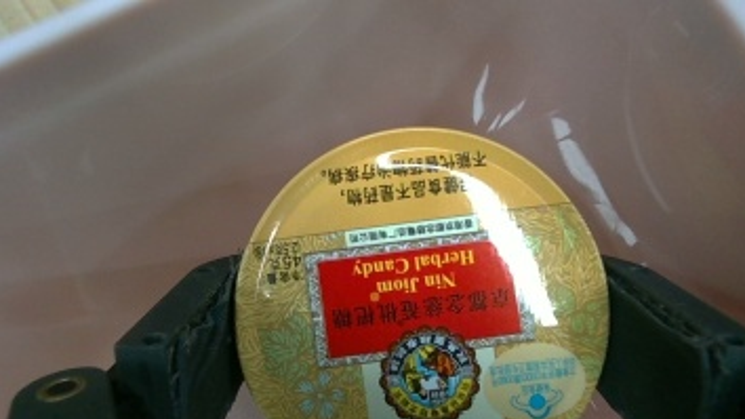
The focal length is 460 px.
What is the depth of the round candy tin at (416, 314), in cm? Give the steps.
True size: about 6.2 cm
Edge pixels: (238, 314), (607, 314)
Apparent size = 607 - 238 = 369 px
Distance = focal length * true size / apparent size = 460 * 6.2 / 369 = 7.7 cm
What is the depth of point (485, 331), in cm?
7.6
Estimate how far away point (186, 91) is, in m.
0.191
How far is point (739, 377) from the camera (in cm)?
6.2
